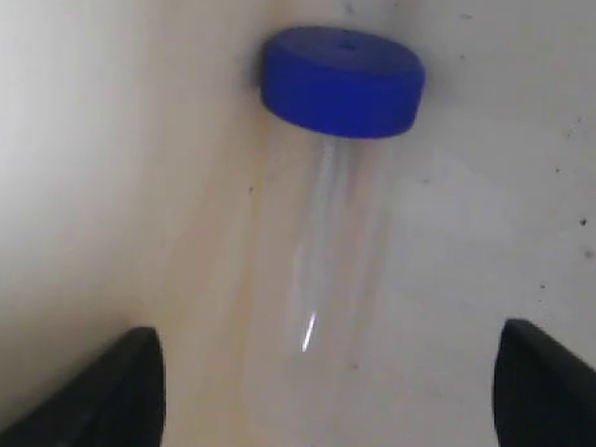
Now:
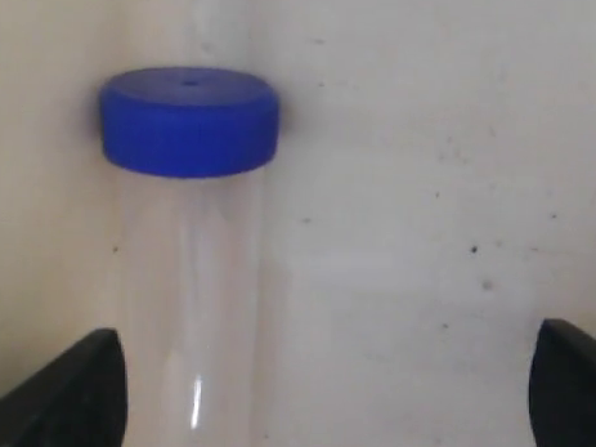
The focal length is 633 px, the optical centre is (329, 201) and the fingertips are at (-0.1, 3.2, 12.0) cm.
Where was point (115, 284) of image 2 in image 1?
[246, 221]
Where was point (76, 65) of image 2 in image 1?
[248, 17]
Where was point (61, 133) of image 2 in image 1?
[228, 80]
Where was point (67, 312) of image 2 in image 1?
[204, 240]
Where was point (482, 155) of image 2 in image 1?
out of view
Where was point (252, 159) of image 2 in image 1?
[396, 125]
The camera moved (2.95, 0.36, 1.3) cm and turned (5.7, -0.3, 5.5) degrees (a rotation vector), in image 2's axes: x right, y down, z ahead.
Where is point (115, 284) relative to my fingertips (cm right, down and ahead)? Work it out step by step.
Match in image 1: (246, 221)
Lens distortion: small
Corrected for the turn = (246, 221) rotated by (-5.7, 0.3, -5.5) degrees = (254, 292)
Parallax in x = 254 − 115 = 139 px
Pixels from centre = 254 − 329 = -75 px
Depth = (focal length × move right − pixels from centre × move ahead) / parallax = (633 × 2.95 − (-75) × 1.3) / 139 = (1867.35 − (-97.5)) / 139 = 1964.85 / 139 = 14.1 cm
Right of the camera = (x − centre x) × depth / focal length = (115 − 329) × 14.1 / 633 = -4.8 cm
Down from the camera = (y − centre y) × depth / focal length = (284 − 201) × 14.1 / 633 = 1.8 cm
From the fingertips = (right, down, depth) − fingertips = (-4.8, 1.8, 14.1) − (-0.1, 3.2, 12.0) = (-4.7, -1.4, 2.1) cm
Would closing now pinch that exact spot? no
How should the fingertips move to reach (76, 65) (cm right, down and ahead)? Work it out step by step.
Match in image 1: (248, 17)
Lens distortion: small
Corrected for the turn = (248, 17) rotated by (-5.7, 0.3, -5.5) degrees = (239, 92)
Parallax in x = 239 − 76 = 163 px
Pixels from centre = 239 − 329 = -90 px
Depth = (focal length × move right − pixels from centre × move ahead) / parallax = (633 × 2.95 − (-90) × 1.3) / 163 = (1867.35 − (-117)) / 163 = 1984.35 / 163 = 12.2 cm
Right of the camera = (x − centre x) × depth / focal length = (76 − 329) × 12.2 / 633 = -4.9 cm
Down from the camera = (y − centre y) × depth / focal length = (65 − 201) × 12.2 / 633 = -2.6 cm
From the fingertips = (right, down, depth) − fingertips = (-4.9, -2.6, 12.2) − (-0.1, 3.2, 12.0) = (-4.8, -5.8, 0.2) cm
Would closing now pinch that exact spot? no
